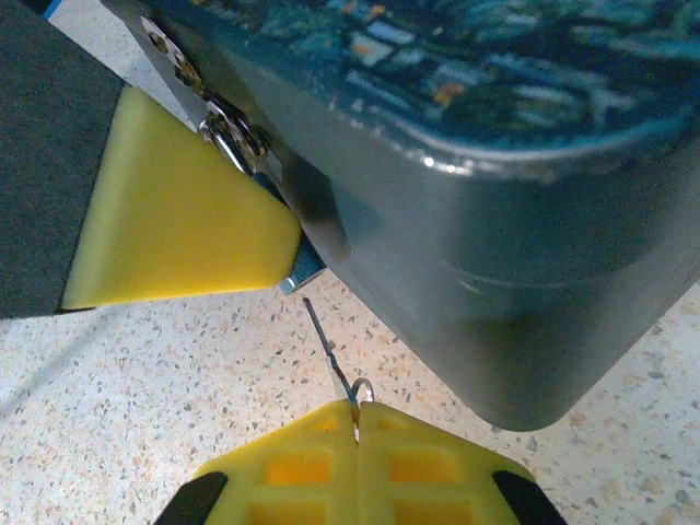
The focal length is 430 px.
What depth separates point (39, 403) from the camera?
22.7cm

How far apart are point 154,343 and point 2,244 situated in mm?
152

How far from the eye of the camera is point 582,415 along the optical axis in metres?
0.114

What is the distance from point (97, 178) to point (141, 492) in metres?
0.158

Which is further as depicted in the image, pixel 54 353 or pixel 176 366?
pixel 54 353

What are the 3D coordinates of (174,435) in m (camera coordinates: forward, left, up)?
(0.175, 0.073, -0.070)

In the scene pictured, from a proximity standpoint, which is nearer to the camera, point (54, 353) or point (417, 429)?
point (417, 429)

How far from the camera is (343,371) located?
5.94 inches

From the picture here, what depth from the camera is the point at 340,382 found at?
0.492ft

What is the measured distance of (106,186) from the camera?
65 millimetres

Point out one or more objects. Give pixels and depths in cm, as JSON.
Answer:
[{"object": "padlock", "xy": [306, 264], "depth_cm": 9.4}, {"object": "key", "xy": [328, 345], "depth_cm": 15.8}]

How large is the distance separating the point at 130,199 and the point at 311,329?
0.105m

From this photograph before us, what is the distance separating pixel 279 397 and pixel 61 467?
126 mm

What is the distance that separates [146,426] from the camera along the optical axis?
0.185m

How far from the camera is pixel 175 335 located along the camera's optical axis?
0.197 metres

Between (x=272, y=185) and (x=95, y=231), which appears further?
(x=272, y=185)

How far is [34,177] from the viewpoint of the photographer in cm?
6.1

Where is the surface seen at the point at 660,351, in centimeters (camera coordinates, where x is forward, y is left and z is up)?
(11.1, -8.1, -2.2)
